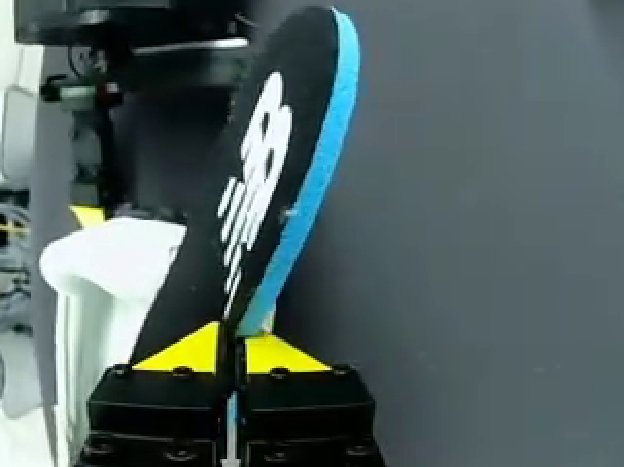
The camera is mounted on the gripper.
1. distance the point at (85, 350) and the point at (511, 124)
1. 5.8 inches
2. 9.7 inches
2.
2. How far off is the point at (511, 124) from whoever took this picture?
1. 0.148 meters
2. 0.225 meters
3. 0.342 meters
2.
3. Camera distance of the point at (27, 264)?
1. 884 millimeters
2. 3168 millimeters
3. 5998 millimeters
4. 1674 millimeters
1.
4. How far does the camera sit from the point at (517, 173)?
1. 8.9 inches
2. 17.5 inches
1.
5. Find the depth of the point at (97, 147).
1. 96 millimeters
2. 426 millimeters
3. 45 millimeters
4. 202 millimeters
4.
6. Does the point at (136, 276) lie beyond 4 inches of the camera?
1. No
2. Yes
2.
